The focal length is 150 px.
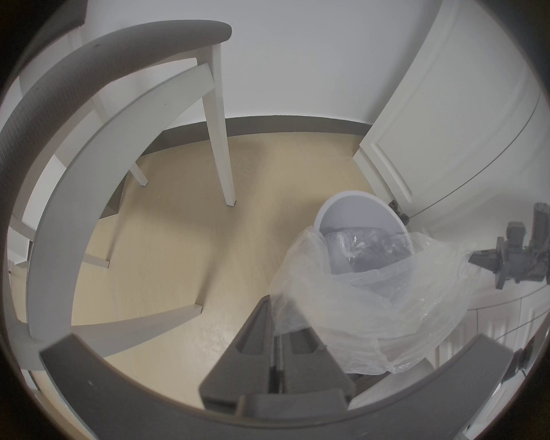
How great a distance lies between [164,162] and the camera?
0.506 metres

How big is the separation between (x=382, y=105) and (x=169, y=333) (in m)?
1.353

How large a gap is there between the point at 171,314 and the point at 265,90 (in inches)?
28.72

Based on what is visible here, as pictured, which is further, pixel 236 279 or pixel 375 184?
pixel 375 184

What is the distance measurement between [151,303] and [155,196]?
35.8 centimetres

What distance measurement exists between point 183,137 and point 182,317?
2.163 ft

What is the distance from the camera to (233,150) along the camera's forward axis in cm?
57.6

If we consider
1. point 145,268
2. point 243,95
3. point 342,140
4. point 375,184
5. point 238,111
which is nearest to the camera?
point 145,268

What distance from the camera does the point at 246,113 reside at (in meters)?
0.531

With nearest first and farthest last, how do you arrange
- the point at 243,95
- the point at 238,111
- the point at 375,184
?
the point at 243,95 → the point at 238,111 → the point at 375,184

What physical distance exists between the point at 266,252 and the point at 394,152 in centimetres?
60.0

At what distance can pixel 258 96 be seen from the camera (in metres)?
0.473

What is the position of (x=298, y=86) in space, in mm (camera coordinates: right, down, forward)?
(97, -541, 466)

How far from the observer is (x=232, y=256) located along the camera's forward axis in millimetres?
408

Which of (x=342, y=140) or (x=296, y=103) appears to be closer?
(x=296, y=103)

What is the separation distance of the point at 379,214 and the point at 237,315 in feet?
1.390

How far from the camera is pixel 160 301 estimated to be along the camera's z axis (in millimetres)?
320

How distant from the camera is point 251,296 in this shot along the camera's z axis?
0.372 metres

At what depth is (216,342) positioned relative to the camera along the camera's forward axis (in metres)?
0.306

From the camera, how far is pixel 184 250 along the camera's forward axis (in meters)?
0.392

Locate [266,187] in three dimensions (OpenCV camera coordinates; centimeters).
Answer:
(-3.0, -11.8, 52.1)

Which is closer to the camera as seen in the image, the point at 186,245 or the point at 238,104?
the point at 186,245

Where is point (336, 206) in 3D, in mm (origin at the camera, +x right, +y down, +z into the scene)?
(116, -28, 264)
